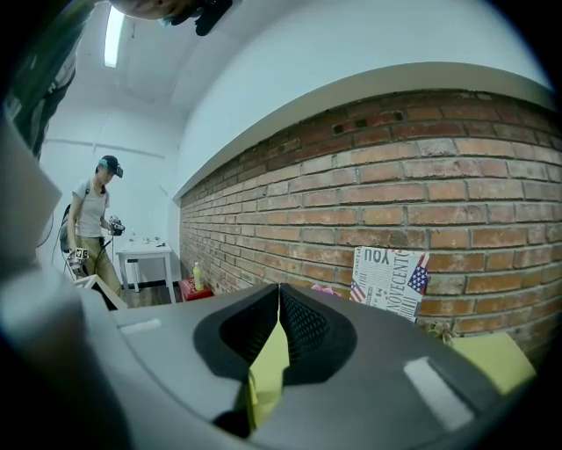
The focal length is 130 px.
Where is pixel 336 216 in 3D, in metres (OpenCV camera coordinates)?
(0.165, -0.017, 0.378)

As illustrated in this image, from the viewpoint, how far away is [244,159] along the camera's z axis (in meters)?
0.690

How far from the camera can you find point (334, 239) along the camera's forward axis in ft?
1.245

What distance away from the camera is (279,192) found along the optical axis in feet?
1.699

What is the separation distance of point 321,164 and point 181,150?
7.009 feet

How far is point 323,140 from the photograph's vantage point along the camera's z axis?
1.320ft

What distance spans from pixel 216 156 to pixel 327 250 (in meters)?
0.721

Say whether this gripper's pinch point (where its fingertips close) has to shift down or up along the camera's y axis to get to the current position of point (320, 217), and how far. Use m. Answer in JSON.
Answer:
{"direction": "up", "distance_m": 0.068}

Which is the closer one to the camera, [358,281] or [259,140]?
[358,281]

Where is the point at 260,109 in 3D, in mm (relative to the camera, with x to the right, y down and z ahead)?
(-79, -424, 407)

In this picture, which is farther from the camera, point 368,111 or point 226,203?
point 226,203

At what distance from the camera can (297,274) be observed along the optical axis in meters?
0.454

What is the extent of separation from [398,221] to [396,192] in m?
0.073

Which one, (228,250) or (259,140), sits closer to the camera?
(259,140)

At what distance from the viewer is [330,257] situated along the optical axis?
384 mm

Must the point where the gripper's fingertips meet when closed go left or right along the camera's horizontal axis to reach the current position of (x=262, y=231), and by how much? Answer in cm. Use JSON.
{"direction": "left", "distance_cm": 7.7}

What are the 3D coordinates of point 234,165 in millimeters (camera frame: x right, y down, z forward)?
(-284, -347, 751)

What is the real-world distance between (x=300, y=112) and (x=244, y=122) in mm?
245

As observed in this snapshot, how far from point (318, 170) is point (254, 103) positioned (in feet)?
1.316

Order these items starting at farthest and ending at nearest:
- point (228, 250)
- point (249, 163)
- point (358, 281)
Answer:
point (228, 250) → point (249, 163) → point (358, 281)

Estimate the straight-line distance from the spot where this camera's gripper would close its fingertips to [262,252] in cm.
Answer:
47.8

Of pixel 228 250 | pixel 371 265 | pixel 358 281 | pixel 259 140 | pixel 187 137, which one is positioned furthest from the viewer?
pixel 187 137

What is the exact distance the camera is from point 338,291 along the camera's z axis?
1.178 feet

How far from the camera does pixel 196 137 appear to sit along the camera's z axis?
3.276 ft

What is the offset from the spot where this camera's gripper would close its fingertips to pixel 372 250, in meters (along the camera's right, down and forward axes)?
(0.219, 0.013, 0.162)

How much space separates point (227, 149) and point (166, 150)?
6.898 feet

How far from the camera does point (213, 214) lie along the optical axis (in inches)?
35.83
